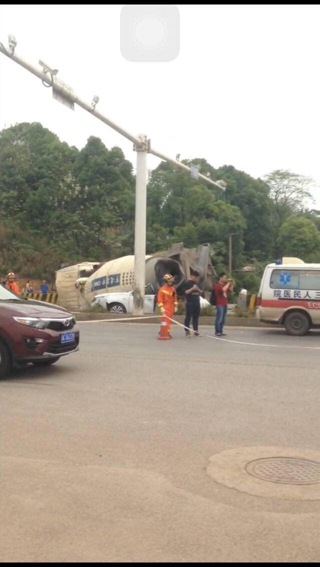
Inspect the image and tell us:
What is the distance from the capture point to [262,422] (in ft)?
23.5

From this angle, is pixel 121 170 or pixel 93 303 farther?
pixel 121 170

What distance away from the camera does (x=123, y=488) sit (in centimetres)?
506

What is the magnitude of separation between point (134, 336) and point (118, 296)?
9179 millimetres

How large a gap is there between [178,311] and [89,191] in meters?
29.7

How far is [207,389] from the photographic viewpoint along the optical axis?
9.02 m

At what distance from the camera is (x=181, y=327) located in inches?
750

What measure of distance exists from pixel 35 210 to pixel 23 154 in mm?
5952

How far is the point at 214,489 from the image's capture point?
5066 mm

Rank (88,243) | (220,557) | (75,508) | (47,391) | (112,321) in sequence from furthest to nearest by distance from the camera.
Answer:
(88,243), (112,321), (47,391), (75,508), (220,557)

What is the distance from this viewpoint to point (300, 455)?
592cm

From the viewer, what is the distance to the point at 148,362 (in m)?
11.5

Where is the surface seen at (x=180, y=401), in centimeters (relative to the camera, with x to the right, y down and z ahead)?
(25, 148, 823)

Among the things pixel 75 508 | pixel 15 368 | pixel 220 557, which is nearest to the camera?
pixel 220 557

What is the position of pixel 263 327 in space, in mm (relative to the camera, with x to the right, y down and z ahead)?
(3065, 1299, 19500)

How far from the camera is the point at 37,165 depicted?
51.4 m

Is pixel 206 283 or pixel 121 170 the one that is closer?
pixel 206 283

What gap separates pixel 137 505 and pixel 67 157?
49.7 meters

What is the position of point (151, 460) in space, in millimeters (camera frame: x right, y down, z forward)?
(-77, 1558, 5773)

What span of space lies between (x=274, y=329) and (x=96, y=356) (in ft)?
25.7

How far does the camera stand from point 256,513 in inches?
180

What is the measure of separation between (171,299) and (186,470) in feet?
33.4

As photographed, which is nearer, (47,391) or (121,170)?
(47,391)
